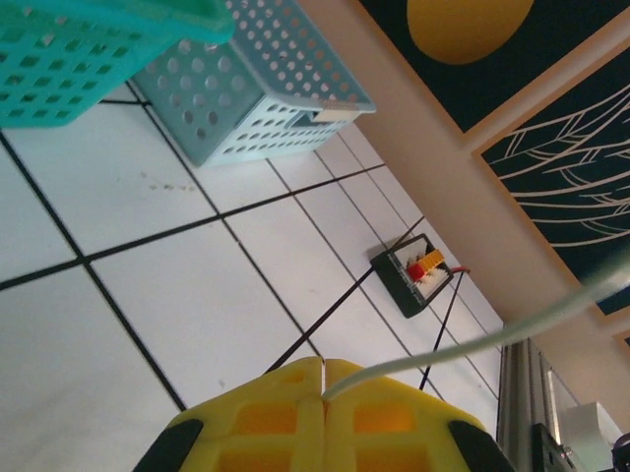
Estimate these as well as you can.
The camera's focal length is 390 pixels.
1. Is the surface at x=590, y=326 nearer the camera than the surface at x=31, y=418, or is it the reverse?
Closer: the surface at x=31, y=418
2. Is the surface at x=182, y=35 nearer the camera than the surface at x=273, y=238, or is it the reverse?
Closer: the surface at x=182, y=35
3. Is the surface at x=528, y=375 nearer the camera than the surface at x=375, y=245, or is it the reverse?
Closer: the surface at x=375, y=245
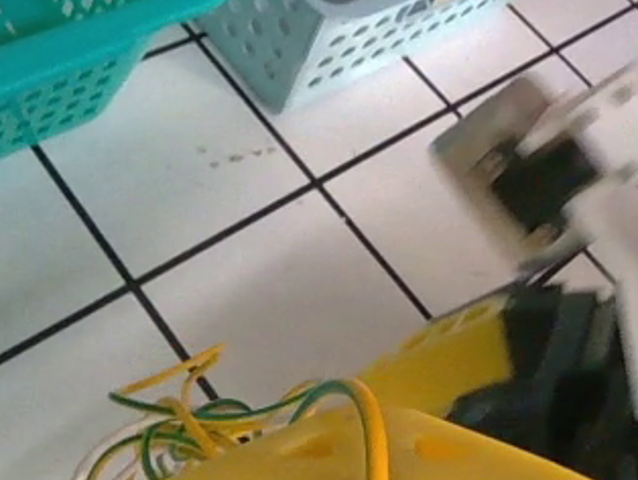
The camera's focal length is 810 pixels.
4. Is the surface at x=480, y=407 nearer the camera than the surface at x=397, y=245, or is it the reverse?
Closer: the surface at x=480, y=407
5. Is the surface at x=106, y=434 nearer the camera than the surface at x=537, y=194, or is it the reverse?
Closer: the surface at x=537, y=194
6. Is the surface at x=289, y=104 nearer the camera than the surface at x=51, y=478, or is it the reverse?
Closer: the surface at x=51, y=478
